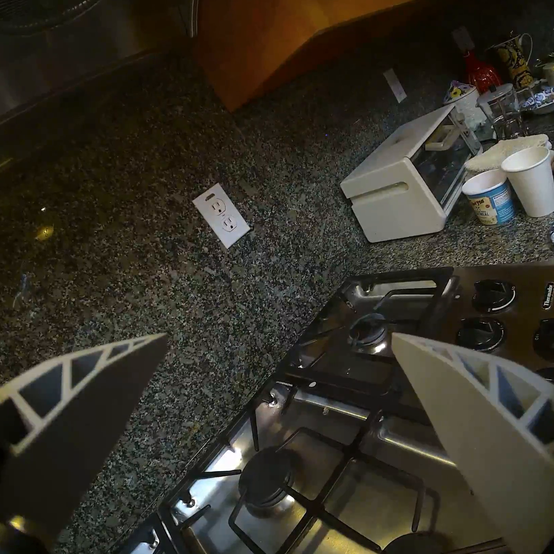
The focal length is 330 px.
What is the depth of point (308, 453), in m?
0.416
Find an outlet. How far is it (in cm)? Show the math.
Position in the image: (214, 202)
Edges: (205, 192), (238, 238)
Size in pixels = √((238 − 205)² + (238 − 192)²) = 57 px
True size ≈ 11.1 cm
Depth = focal length × true size / size in pixels = 330 × 11.1 / 57 = 64.3 cm
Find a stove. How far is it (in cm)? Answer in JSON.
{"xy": [331, 484], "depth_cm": 35.4}
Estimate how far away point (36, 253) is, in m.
0.454
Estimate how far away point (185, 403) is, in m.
0.555
